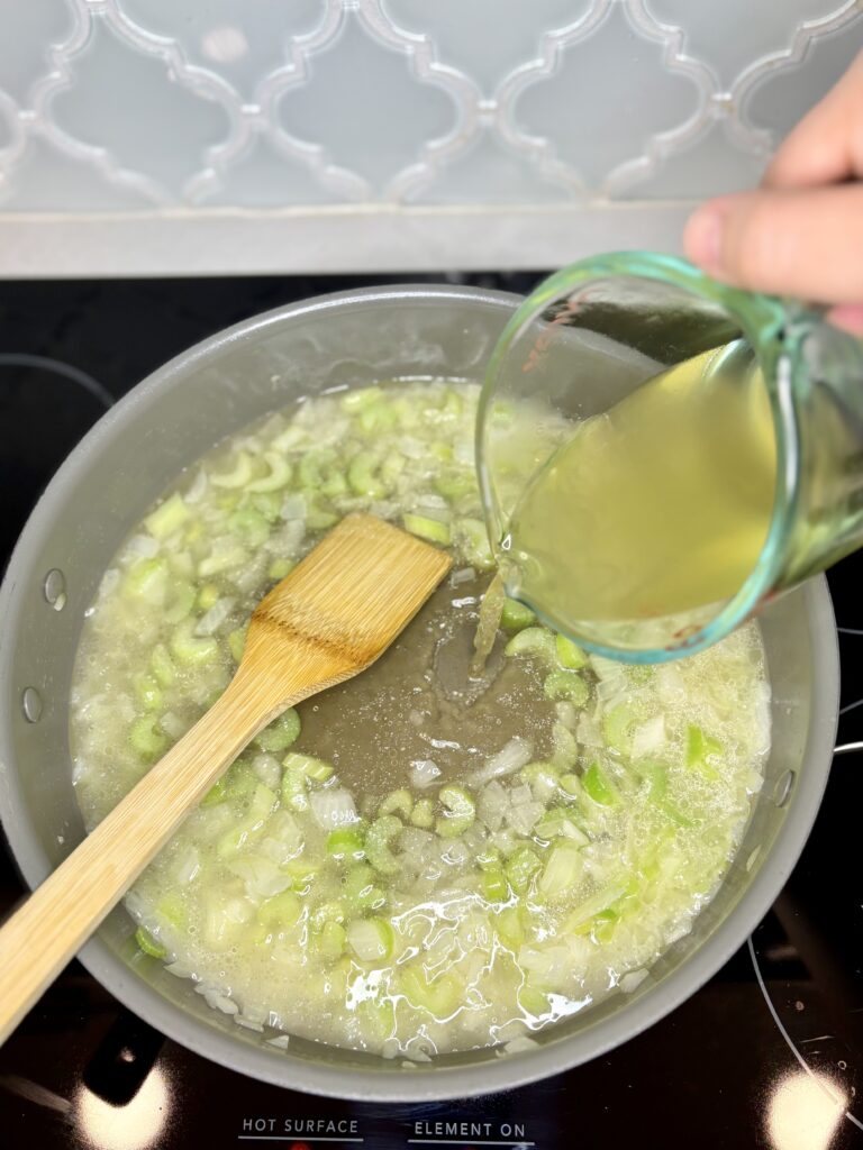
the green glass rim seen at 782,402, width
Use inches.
3.8 in
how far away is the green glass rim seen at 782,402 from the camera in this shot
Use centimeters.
35.9 cm
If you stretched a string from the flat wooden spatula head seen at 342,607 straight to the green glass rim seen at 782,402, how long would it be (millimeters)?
194 mm
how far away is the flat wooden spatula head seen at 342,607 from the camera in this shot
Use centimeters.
50.6 cm
